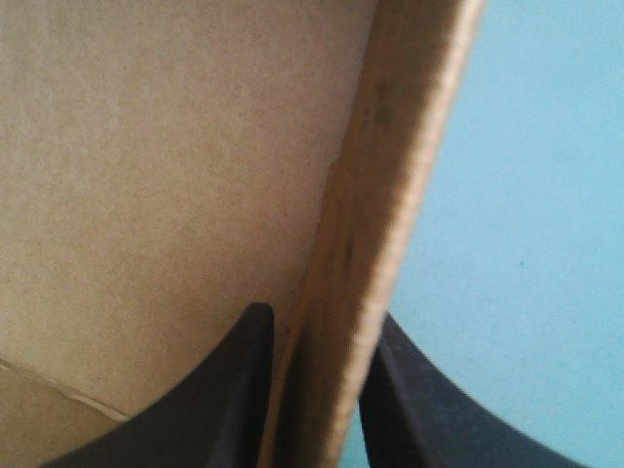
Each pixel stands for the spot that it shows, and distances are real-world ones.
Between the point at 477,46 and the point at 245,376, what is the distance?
29.1cm

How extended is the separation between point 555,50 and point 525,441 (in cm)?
31.0

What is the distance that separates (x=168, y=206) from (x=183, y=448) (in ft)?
0.356

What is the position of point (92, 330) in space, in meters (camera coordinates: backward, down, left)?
(-0.173, 0.042, 0.078)

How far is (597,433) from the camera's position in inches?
10.91

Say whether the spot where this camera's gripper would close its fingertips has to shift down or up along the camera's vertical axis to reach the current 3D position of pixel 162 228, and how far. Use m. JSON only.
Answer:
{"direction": "up", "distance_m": 0.026}

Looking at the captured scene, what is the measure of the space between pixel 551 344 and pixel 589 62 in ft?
0.592

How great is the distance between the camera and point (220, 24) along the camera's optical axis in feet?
0.482

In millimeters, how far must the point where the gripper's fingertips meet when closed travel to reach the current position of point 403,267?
175

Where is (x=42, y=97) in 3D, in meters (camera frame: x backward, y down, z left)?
(-0.157, -0.037, 0.087)

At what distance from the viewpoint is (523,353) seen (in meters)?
0.283

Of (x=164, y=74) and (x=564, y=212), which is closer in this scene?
(x=164, y=74)

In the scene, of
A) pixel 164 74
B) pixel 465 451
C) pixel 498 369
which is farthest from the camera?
pixel 498 369

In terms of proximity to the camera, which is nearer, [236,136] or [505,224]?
[236,136]

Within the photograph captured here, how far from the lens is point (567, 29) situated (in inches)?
12.47

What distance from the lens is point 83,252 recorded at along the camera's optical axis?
0.167 meters

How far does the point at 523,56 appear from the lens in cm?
31.3

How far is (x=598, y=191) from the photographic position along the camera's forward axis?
29.9 centimetres

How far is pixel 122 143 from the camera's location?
158mm

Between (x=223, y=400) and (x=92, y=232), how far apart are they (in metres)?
0.110

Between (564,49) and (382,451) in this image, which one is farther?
(564,49)

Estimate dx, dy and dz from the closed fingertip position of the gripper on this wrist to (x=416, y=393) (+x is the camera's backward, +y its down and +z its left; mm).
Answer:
(42, -2, -16)

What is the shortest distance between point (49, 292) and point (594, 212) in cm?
29.5

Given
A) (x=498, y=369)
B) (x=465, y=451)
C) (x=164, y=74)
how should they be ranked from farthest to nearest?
1. (x=498, y=369)
2. (x=164, y=74)
3. (x=465, y=451)

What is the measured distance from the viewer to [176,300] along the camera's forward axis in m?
0.167

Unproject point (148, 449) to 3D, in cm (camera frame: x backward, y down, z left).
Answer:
(-6.2, 3.0, 2.1)

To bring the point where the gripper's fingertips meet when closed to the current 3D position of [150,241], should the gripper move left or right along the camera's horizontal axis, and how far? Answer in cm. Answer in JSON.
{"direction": "left", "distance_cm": 5.6}
